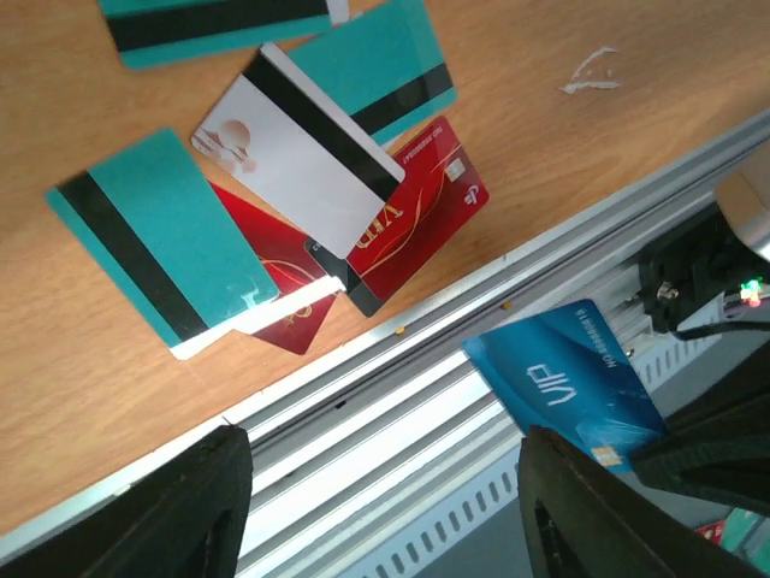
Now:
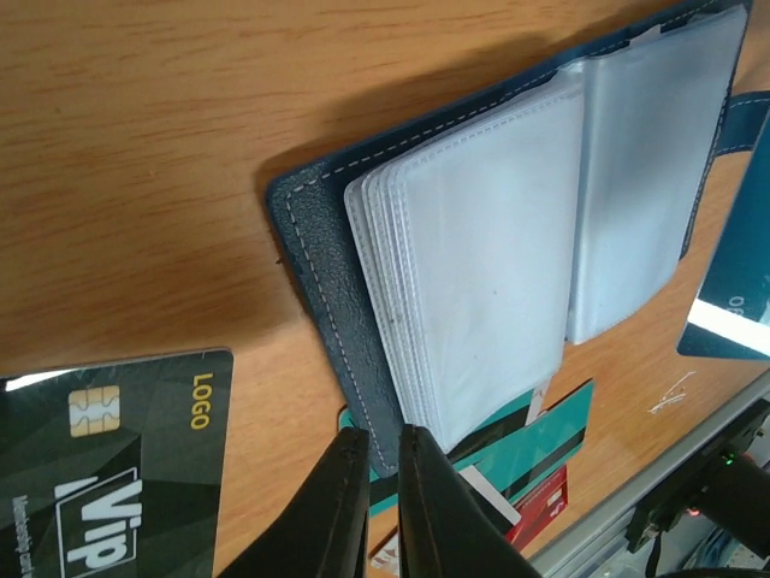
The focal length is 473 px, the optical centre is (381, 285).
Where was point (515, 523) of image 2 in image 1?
[405, 185]
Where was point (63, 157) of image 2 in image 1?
out of view
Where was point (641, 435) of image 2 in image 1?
[571, 128]
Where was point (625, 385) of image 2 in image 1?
[486, 25]
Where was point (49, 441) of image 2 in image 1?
out of view
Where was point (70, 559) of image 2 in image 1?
out of view
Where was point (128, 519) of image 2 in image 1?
out of view
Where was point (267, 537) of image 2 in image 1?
on the gripper
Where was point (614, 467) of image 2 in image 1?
[550, 169]
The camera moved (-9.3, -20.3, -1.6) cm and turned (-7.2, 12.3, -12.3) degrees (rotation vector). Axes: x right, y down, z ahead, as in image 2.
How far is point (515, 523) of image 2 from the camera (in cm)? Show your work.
Same point in image 1: (405, 185)
Lens distortion: small
Corrected for the turn = (405, 185) rotated by (7.2, -12.3, 12.3) degrees = (331, 117)
Parallax in y = 117 - 523 = -406 px
Pixels from centre = 117 - 285 = -168 px
Depth = (focal length * move down - pixels from centre * move ahead) / parallax = (473 * (-20.3) - (-168) * (-1.6)) / (-406) = (-9601.9 - 268.8) / (-406) = -9870.7 / (-406) = 24.3 cm
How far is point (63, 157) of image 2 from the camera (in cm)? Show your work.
Same point in image 1: out of view, so can't triangulate
Depth by eye ≈ 7.1 cm
